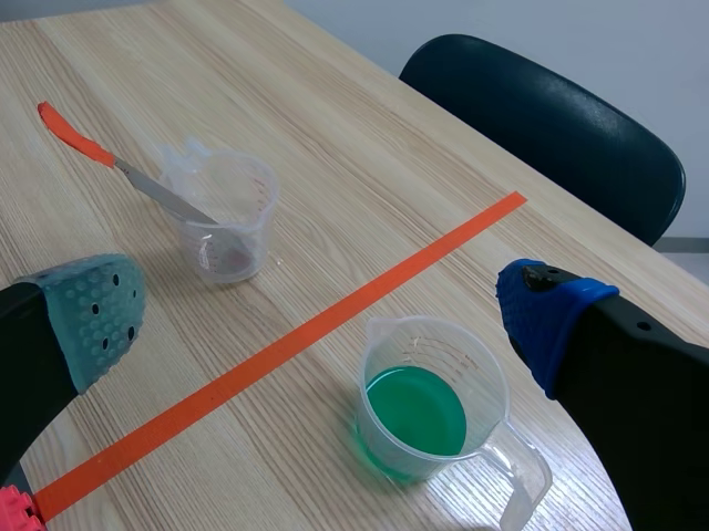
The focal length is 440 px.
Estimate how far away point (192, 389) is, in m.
0.323
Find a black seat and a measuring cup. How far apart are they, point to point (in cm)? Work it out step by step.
Black seat: at (547, 121), depth ≈ 59.2 cm
Measuring cup: at (227, 183), depth ≈ 38.5 cm
Offset across the image ≈ 39.6 cm
Depth offset = 59.2 − 38.5 = 20.7 cm
Distance = √(offset across the image² + depth offset²) = √(39.6² + 20.7²) = 44.7 cm
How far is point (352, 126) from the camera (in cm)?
57.4
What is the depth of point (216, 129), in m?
0.527
